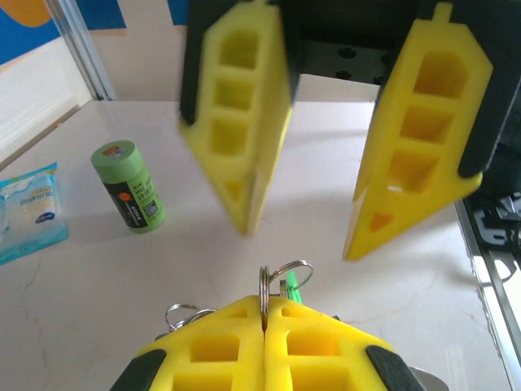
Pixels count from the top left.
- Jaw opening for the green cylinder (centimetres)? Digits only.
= 4.8
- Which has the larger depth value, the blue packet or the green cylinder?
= blue packet
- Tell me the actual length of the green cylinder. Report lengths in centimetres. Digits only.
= 11.4
